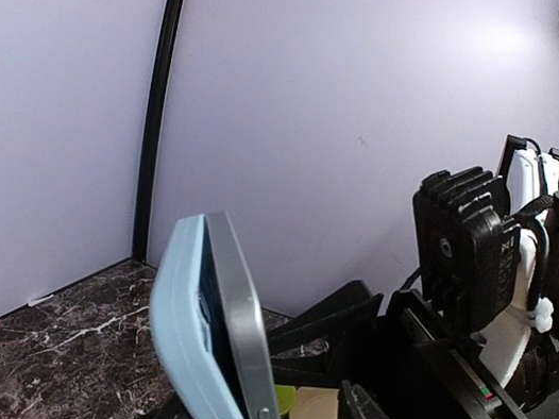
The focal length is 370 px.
Guess how far point (302, 155) is from the lens. (in centimetres) Leave out the unit.
77.1
Estimate the true distance between point (532, 103) and point (309, 189). (in centimetres) Leave out the unit.
51.6
Estimate depth: point (532, 103). (in centimetres) Leave out the unit.
59.7
For this image, determine the depth of point (271, 250). (in centimetres) Leave out the unit.
83.2
camera-to-point (27, 313) minus camera-to-point (507, 255) (centimetres)? Leave out the unit.
44.6
Range to point (259, 16) (centimetres)? Leave out the unit.
74.2
